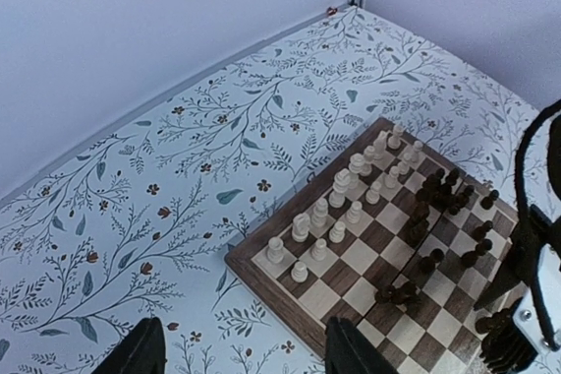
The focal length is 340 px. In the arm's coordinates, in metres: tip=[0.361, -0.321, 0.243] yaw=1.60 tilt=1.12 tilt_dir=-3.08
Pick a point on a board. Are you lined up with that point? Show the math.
Board: pixel (430, 341)
Where the gripper would land if lowered straight down: (261, 373)
Error right in the image ≈ 0.162 m
Error up in the image ≈ 0.010 m
Image right, in the arm's axes = (cos(yaw), sin(yaw)) = (cos(1.60), sin(1.60)) = (-0.029, 1.000)
Image up, in the arm's axes = (-sin(yaw), cos(yaw)) = (-1.000, -0.029)
Move = error right × image right + error up × image up = 0.162 × (-0.029, 1.000) + 0.010 × (-1.000, -0.029) = (-0.015, 0.162) m
Target = tip + move = (0.361, -0.321) + (-0.015, 0.162) = (0.346, -0.159) m
Distance to move = √((-0.015)² + 0.162²) = 0.163 m
Lined up (within 0.02 m)? 0.163 ≥ 0.02, so no
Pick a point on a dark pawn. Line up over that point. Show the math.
Dark pawn: pixel (487, 201)
Where the gripper would land if lowered straight down: (261, 373)
Error right in the image ≈ 0.278 m
Error up in the image ≈ 0.152 m
Image right, in the arm's axes = (cos(yaw), sin(yaw)) = (cos(1.60), sin(1.60)) = (-0.029, 1.000)
Image up, in the arm's axes = (-sin(yaw), cos(yaw)) = (-1.000, -0.029)
Move = error right × image right + error up × image up = 0.278 × (-0.029, 1.000) + 0.152 × (-1.000, -0.029) = (-0.160, 0.274) m
Target = tip + move = (0.361, -0.321) + (-0.160, 0.274) = (0.201, -0.047) m
Distance to move = √((-0.160)² + 0.274²) = 0.317 m
Lined up already (within 0.02 m)? 0.317 ≥ 0.02, so no
